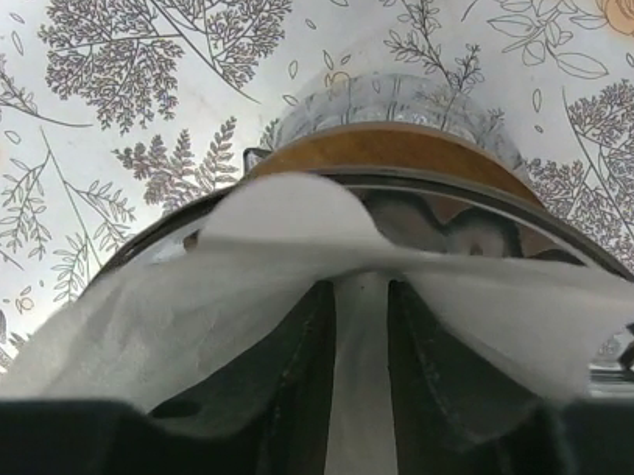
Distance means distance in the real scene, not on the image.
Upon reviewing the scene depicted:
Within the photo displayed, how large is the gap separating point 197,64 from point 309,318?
16.0 cm

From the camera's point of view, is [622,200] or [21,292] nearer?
[622,200]

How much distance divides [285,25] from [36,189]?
0.130 metres

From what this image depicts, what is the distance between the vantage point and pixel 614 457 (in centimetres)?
3.1

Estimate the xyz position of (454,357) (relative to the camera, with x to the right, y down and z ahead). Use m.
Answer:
(0.021, 0.019, 0.094)

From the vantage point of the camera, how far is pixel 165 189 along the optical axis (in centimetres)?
26.4

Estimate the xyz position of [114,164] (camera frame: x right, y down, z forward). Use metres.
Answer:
(-0.085, -0.031, 0.263)

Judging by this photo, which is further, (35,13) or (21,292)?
(21,292)

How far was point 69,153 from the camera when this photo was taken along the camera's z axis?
0.264m

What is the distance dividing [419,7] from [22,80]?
0.163 m

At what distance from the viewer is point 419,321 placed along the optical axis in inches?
4.38

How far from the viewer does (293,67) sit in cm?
23.9

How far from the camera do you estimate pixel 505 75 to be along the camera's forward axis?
9.00 inches

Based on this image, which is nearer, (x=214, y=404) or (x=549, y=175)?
(x=214, y=404)

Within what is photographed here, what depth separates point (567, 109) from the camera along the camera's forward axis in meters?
0.230

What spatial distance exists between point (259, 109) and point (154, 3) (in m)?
0.056

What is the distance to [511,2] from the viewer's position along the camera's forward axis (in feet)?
0.718
